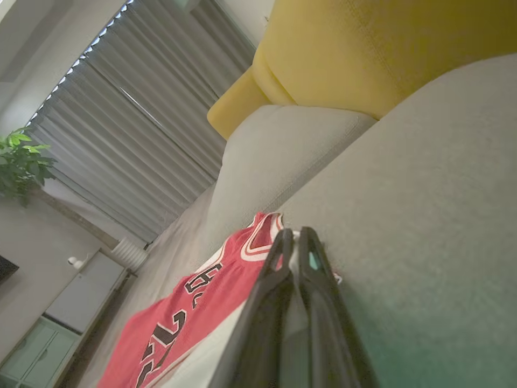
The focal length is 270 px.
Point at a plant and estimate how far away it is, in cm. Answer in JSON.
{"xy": [7, 162], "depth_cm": 240.7}
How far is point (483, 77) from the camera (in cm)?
28.9
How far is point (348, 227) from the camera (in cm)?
24.9
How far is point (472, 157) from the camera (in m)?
0.209
